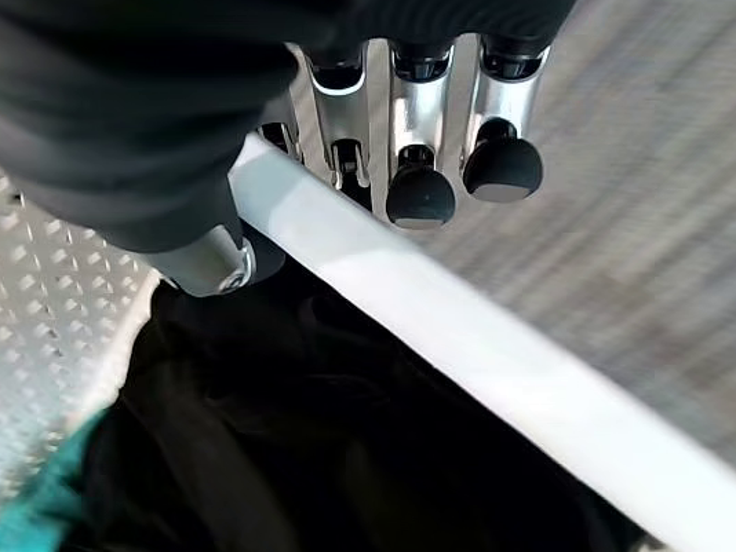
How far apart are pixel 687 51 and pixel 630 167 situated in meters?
0.164

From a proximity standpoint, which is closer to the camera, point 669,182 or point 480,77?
point 480,77

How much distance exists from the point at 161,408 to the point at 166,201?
0.159m

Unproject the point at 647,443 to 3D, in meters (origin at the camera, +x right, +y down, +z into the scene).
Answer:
(0.049, 0.029, 0.076)

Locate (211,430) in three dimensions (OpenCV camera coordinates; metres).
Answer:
(-0.062, 0.061, 0.173)

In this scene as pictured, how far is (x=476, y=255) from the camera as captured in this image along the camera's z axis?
802 millimetres

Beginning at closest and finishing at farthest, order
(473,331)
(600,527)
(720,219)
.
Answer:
(473,331) < (600,527) < (720,219)

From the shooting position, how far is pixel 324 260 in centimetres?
9.4

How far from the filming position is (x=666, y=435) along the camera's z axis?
2.96 inches

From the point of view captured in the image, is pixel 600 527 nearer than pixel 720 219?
Yes

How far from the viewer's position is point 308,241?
9.5cm

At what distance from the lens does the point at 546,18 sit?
7.4cm

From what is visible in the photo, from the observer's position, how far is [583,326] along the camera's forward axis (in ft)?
2.249

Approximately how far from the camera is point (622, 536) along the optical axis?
0.481 feet

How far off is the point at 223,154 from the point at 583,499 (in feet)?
0.532

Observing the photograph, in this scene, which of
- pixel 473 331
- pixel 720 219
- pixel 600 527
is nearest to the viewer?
pixel 473 331

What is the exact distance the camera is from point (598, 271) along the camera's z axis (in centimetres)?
67.2

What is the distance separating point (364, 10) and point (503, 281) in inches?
29.49

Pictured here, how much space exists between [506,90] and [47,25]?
0.095 m

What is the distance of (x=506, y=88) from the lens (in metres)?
0.106

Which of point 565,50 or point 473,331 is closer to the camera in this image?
point 473,331

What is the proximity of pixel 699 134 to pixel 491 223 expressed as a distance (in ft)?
1.032

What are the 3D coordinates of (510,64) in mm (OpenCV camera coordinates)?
(33, -49, 101)
